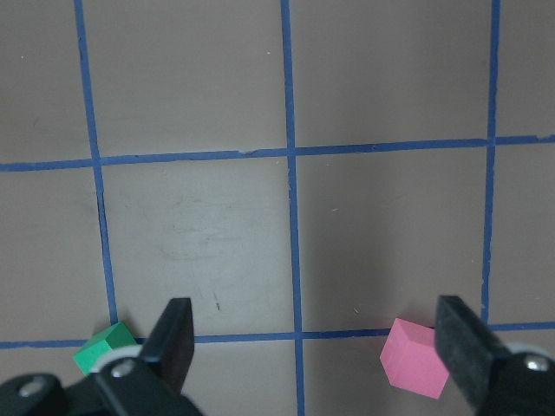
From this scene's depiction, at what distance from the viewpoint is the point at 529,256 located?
1.644ft

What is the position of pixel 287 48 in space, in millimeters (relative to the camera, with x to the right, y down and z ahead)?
(4, -181, 463)

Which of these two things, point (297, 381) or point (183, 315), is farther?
point (297, 381)

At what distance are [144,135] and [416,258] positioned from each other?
0.36 metres

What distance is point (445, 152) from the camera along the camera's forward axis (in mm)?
481

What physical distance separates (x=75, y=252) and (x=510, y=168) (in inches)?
21.30

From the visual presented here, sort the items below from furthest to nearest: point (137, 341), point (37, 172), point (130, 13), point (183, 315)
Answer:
point (137, 341) → point (37, 172) → point (130, 13) → point (183, 315)

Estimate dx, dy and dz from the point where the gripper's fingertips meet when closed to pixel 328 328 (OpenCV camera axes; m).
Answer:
(0.045, 0.118, 0.361)

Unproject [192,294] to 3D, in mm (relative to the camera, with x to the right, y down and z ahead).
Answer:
(-116, 111, 515)

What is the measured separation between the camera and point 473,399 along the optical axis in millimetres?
114

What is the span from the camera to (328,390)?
1.754ft

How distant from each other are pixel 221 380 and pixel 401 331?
24.1 centimetres

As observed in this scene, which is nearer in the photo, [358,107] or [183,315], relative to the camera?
[183,315]

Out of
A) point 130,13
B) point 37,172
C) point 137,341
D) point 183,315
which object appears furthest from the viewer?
point 137,341

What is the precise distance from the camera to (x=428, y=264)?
0.51 metres

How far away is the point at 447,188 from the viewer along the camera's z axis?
0.49 m

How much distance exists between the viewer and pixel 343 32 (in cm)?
45.9

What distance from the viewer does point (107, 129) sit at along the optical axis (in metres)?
0.48

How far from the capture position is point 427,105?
47.2 centimetres

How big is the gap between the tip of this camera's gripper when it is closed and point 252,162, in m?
0.34

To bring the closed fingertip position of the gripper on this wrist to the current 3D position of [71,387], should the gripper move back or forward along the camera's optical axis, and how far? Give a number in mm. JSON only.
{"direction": "back", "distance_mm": 58}

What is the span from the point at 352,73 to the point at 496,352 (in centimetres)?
40.8

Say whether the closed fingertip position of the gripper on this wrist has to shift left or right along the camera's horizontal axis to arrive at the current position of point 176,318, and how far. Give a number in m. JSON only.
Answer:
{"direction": "left", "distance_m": 0.045}

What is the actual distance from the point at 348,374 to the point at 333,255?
164 millimetres

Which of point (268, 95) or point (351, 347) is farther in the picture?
point (351, 347)

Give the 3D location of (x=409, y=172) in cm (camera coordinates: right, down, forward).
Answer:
(15.0, -4.0, 48.5)

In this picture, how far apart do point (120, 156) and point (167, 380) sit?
0.42 m
